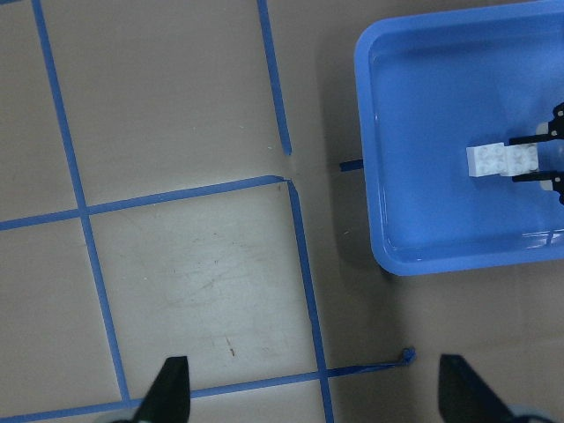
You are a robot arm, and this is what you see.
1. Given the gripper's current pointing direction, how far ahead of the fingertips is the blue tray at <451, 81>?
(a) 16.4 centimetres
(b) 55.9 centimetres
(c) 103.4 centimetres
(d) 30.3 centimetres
d
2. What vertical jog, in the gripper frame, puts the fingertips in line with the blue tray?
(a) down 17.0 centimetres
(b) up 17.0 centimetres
b
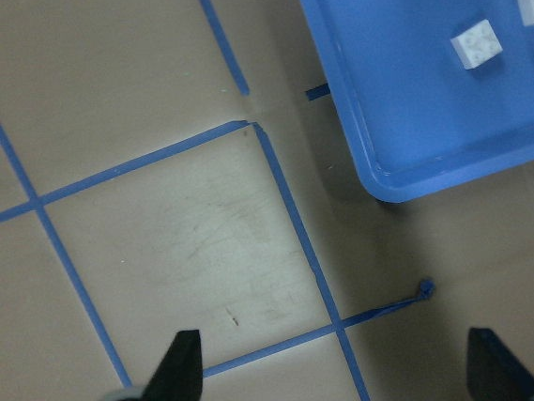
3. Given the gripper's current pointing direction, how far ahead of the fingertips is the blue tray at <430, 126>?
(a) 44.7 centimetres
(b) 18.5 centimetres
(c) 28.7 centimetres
c
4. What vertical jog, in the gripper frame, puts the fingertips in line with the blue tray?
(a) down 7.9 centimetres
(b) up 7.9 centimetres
b
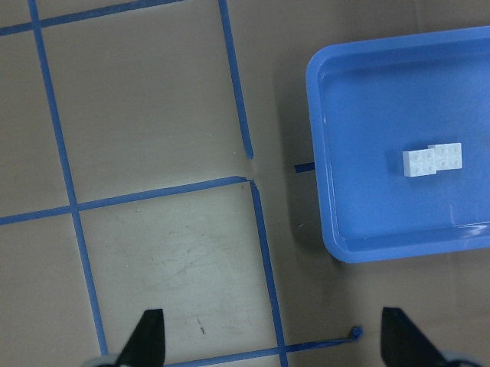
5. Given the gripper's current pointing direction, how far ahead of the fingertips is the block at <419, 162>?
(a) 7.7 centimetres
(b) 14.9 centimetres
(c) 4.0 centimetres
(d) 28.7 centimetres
d
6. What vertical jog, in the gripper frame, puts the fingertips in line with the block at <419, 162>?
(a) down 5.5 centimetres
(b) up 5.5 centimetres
b
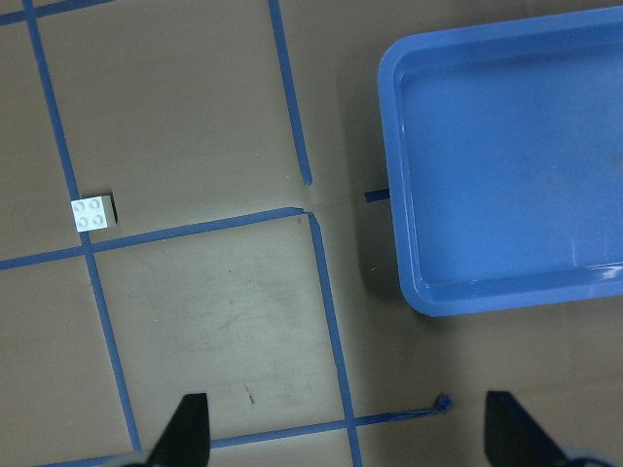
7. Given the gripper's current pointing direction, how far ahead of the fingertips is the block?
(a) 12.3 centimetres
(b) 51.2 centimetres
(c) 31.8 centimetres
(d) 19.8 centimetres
c
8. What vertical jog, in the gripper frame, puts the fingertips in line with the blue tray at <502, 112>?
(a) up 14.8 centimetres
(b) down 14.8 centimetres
a
